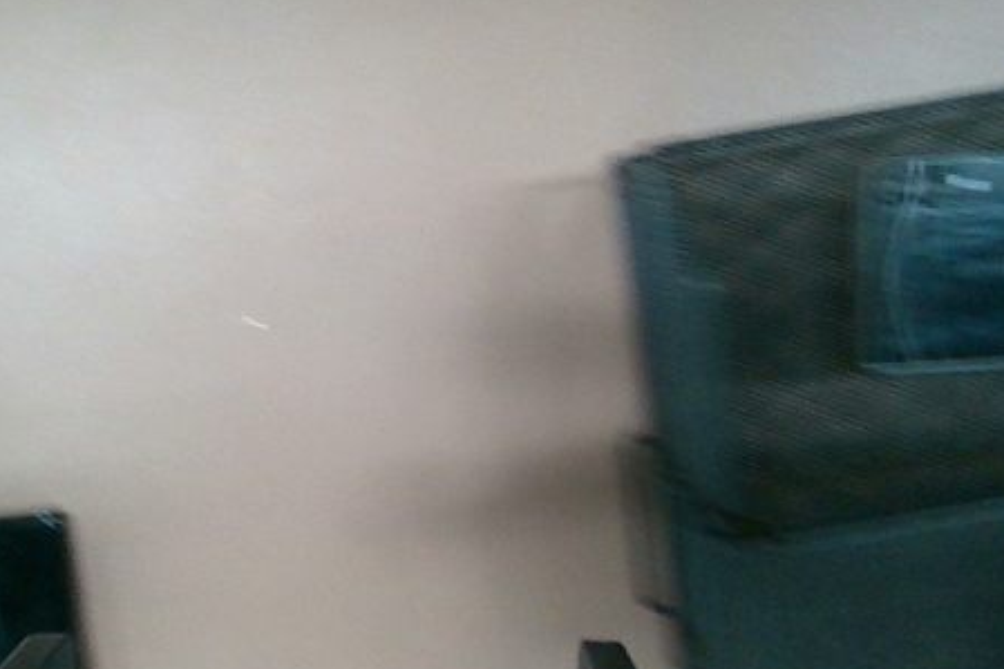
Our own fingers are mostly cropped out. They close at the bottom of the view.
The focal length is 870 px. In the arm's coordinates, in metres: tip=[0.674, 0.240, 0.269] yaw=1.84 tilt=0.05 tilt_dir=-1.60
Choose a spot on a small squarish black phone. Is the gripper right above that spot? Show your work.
Small squarish black phone: pixel (971, 265)
Where the gripper would land: (390, 413)
Offset right in the picture ≈ 0.240 m
Offset up in the picture ≈ 0.072 m
Picture right, in the arm's axes = (cos(yaw), sin(yaw)) = (cos(1.84), sin(1.84)) = (-0.266, 0.964)
Picture up, in the arm's axes = (-sin(yaw), cos(yaw)) = (-0.964, -0.266)
Move = offset right * picture right + offset up * picture up = 0.240 * (-0.266, 0.964) + 0.072 * (-0.964, -0.266) = (-0.133, 0.212) m
New position = tip + move = (0.674, 0.240) + (-0.133, 0.212) = (0.541, 0.452) m
Length of the move = sqrt((-0.133)^2 + 0.212^2) = 0.250 m
Lined up (within 0.02 m)? 0.250 >= 0.02, so no
